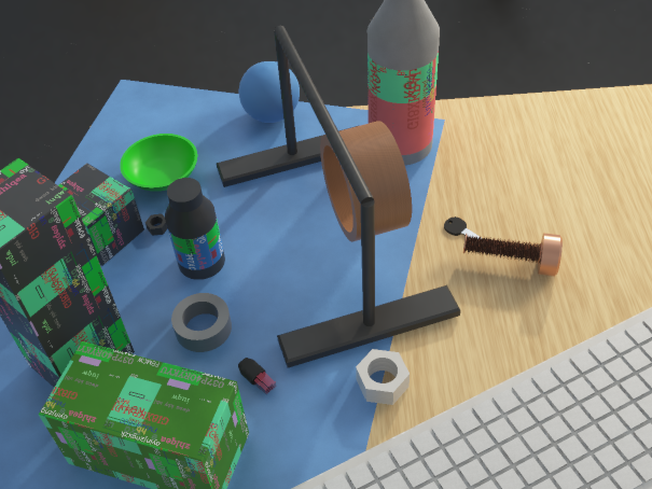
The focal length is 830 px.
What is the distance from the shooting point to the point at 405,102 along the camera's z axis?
0.81 metres

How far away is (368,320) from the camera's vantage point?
72.1 cm

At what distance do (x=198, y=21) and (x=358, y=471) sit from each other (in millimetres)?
1675

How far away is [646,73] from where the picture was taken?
187.6 cm

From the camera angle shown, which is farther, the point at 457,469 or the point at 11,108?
the point at 11,108

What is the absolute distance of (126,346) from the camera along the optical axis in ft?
2.36

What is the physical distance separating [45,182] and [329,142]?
0.748ft

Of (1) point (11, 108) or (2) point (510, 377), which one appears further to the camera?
(1) point (11, 108)

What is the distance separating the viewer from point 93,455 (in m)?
0.64

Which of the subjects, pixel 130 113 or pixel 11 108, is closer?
pixel 130 113

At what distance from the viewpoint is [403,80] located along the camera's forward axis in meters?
0.79

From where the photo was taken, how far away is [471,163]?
870mm

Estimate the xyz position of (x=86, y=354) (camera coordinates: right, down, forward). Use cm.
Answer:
(-18.4, 8.5, 63.8)

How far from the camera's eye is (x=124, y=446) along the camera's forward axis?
0.60m

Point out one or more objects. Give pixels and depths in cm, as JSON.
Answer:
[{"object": "box", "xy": [148, 422], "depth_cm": 59.8}, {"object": "bottle", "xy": [193, 229], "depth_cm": 73.3}]

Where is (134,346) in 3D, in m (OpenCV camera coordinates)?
(-0.171, 0.091, 0.739)

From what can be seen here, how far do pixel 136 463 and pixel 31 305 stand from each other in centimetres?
14.1

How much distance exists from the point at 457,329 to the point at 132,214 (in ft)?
1.07
